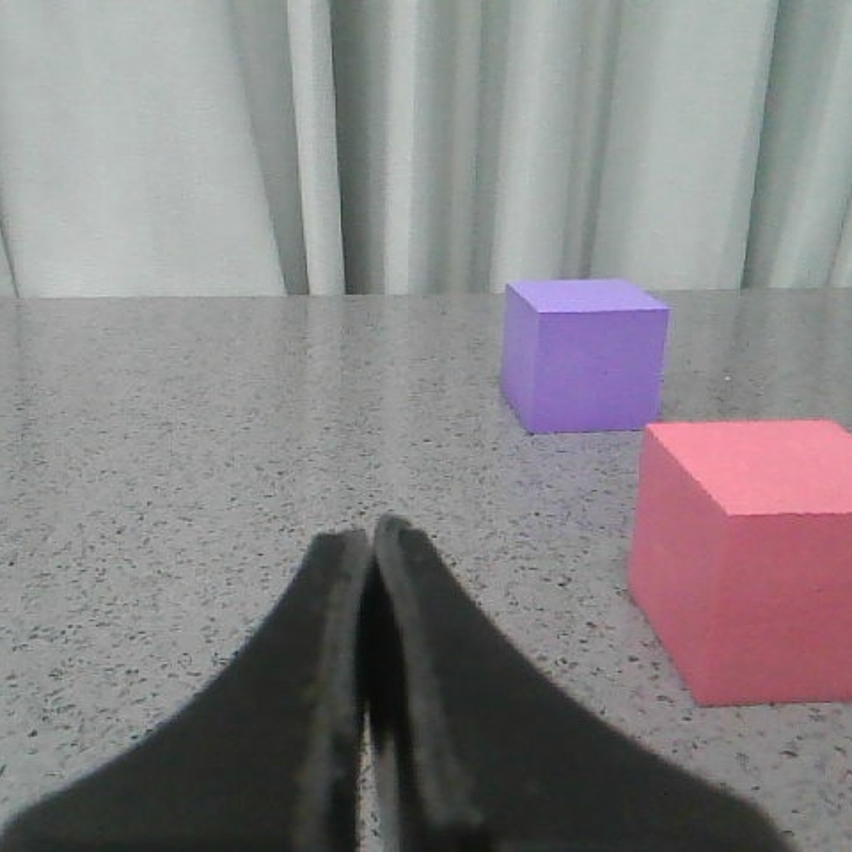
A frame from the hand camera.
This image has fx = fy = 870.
Vertically in the frame, which direction is the pinkish-red cube at pixel x=781, y=560 from the purple cube at pixel x=584, y=341: down or up?

Down

Considering the gripper fingers open to 150 millimeters, is the purple cube at pixel x=584, y=341 too wide to fit between them? (Y/N)

N

Depth from the camera, the purple cube at pixel x=584, y=341 as reference: is the pinkish-red cube at pixel x=781, y=560 farther or closer?

Closer

Give the horizontal direction the pinkish-red cube at pixel x=781, y=560 has to move in to be centred in the image.

Left

Should the purple cube at pixel x=584, y=341 be moved right or left so that it lands in the horizontal middle of the photo?

Left

